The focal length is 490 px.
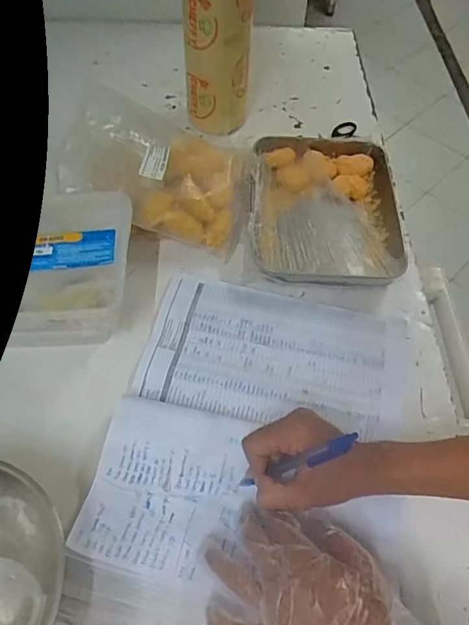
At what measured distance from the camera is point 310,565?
378mm

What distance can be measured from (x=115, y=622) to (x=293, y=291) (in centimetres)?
39.7

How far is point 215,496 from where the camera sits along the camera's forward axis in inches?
18.88

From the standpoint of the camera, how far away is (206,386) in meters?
0.543

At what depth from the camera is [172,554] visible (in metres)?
0.447

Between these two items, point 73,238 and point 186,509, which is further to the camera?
point 73,238

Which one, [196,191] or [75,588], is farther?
[196,191]

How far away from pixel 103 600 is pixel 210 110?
0.643 metres

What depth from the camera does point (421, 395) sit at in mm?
560

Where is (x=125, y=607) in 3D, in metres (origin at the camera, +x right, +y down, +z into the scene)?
(-0.097, 0.261, 0.433)

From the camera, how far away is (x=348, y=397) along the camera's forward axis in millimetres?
544

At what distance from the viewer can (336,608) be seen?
14.01 inches

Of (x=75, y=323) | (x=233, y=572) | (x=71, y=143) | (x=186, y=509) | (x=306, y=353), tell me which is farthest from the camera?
(x=71, y=143)

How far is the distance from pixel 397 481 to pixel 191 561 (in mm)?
199

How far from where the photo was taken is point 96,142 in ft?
2.119

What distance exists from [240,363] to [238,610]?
0.244 meters

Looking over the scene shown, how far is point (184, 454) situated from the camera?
48.6 centimetres

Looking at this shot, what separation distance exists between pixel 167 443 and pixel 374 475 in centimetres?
19.8

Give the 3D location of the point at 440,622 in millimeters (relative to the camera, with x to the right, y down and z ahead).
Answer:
(185, 279, 439)

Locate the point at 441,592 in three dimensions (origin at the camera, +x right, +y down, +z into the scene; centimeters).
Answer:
(19.2, 26.0, 45.3)

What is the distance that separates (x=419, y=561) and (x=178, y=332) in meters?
0.342

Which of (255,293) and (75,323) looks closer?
(75,323)

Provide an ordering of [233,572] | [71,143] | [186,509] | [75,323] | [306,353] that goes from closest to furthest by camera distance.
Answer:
[233,572]
[186,509]
[75,323]
[306,353]
[71,143]
